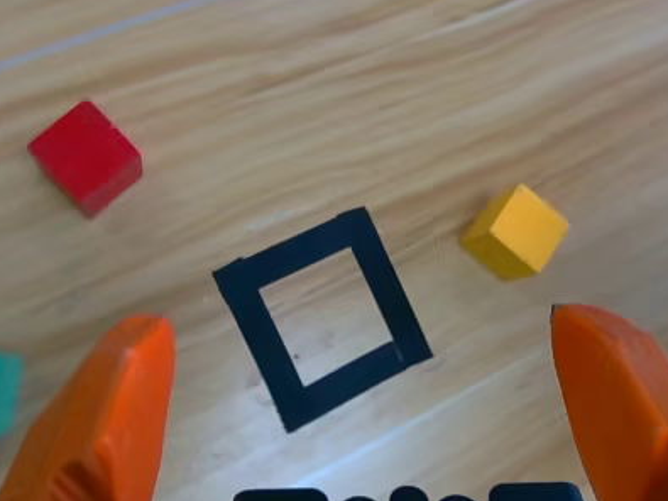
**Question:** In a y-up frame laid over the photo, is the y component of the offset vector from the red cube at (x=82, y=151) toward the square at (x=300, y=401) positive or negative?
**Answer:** Negative.

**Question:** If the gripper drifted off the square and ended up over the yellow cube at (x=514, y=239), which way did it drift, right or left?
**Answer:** Right.

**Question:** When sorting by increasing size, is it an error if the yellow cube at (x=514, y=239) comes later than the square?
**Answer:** Yes.

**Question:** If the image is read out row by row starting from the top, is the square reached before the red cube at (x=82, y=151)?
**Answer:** No.

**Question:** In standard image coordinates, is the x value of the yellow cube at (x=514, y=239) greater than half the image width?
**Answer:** Yes.

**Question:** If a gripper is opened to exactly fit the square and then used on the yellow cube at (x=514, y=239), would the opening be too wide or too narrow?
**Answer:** Too wide.

